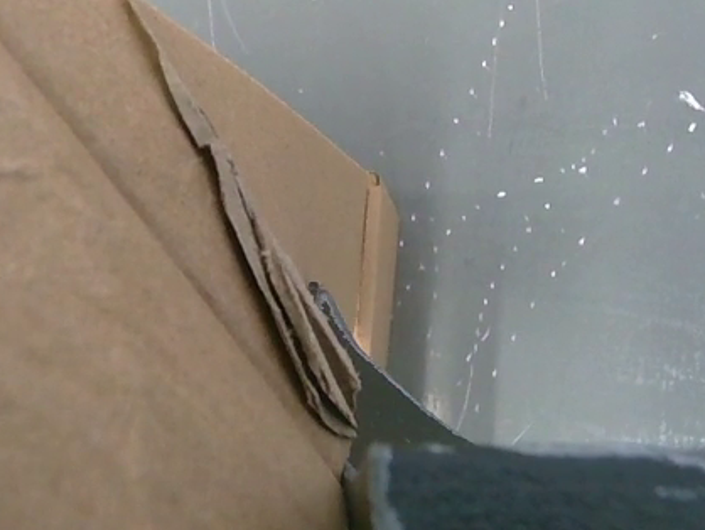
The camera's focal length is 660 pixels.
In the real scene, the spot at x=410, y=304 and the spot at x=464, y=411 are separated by 5 centimeters, point to point.
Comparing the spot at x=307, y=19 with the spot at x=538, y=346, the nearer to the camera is the spot at x=538, y=346.
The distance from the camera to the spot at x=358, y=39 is 30 centimeters.
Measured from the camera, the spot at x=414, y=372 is 28 centimeters away.
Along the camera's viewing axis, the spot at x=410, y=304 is 28 centimeters out.
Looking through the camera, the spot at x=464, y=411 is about 27 centimeters away.
